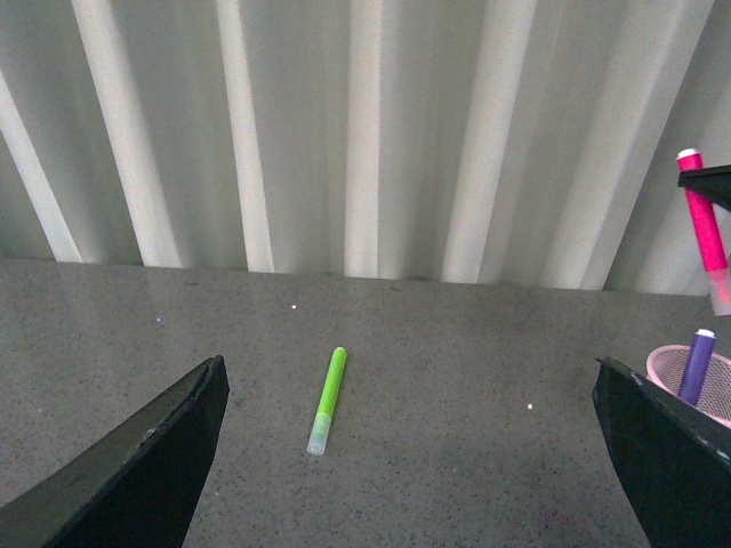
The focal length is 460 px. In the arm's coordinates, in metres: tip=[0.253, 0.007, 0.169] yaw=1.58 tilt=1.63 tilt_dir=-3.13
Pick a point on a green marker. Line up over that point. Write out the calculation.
Green marker: pixel (318, 438)
Spot straight below the gripper: below the picture
Gap right in the picture ≈ -0.046 m
Gap up in the picture ≈ 0.230 m
Picture right, in the arm's axes = (cos(yaw), sin(yaw)) = (cos(1.58), sin(1.58)) = (-0.009, 1.000)
Picture up, in the arm's axes = (-sin(yaw), cos(yaw)) = (-1.000, -0.009)
Move = gap right × picture right + gap up × picture up = -0.046 × (-0.009, 1.000) + 0.230 × (-1.000, -0.009) = (-0.230, -0.048) m
New position = tip + move = (0.253, 0.007) + (-0.230, -0.048) = (0.023, -0.041) m
Length of the move = √((-0.230)² + (-0.048)²) = 0.235 m
Already lined up (within 0.02 m)? 0.235 ≥ 0.02, so no
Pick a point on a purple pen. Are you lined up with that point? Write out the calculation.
Purple pen: pixel (701, 348)
Spot straight below the gripper: below the picture
Gap right in the picture ≈ 0.291 m
Gap up in the picture ≈ 0.246 m
Picture right, in the arm's axes = (cos(yaw), sin(yaw)) = (cos(1.58), sin(1.58)) = (-0.009, 1.000)
Picture up, in the arm's axes = (-sin(yaw), cos(yaw)) = (-1.000, -0.009)
Move = gap right × picture right + gap up × picture up = 0.291 × (-0.009, 1.000) + 0.246 × (-1.000, -0.009) = (-0.249, 0.289) m
New position = tip + move = (0.253, 0.007) + (-0.249, 0.289) = (0.004, 0.296) m
Length of the move = √((-0.249)² + 0.289²) = 0.381 m
Lined up (within 0.02 m)? 0.381 ≥ 0.02, so no
